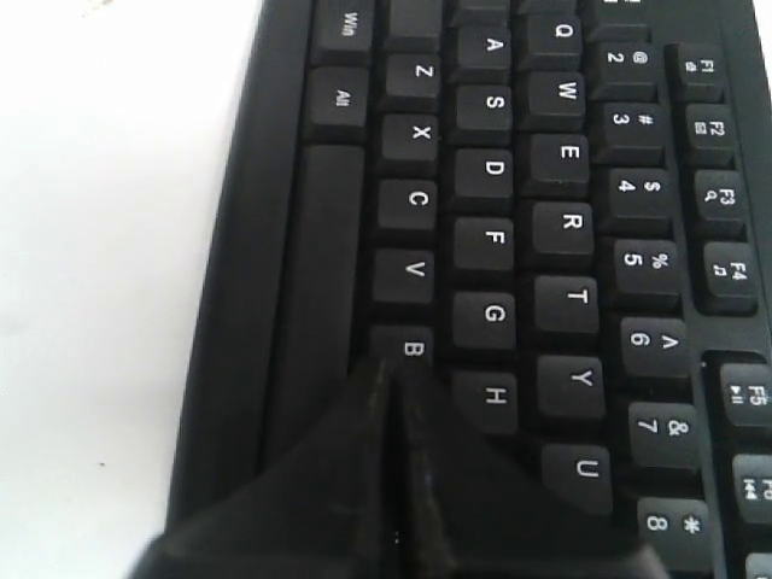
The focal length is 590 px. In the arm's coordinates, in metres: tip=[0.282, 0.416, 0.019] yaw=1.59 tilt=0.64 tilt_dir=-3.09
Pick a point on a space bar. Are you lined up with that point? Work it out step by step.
Space bar: at (317, 290)
Going straight down, the gripper lands at: (392, 433)
Error right in the image: about -0.017 m
Error up in the image: about 0.032 m
Image right, in the arm's axes = (cos(yaw), sin(yaw)) = (cos(1.59), sin(1.59)) = (-0.019, 1.000)
Image up, in the arm's axes = (-sin(yaw), cos(yaw)) = (-1.000, -0.019)
Move = error right * image right + error up * image up = -0.017 * (-0.019, 1.000) + 0.032 * (-1.000, -0.019) = (-0.032, -0.018) m
Target = tip + move = (0.282, 0.416) + (-0.032, -0.018) = (0.250, 0.398) m
Distance to move = sqrt((-0.032)^2 + (-0.018)^2) = 0.037 m
Lined up (within 0.02 m)? 0.037 >= 0.02, so no
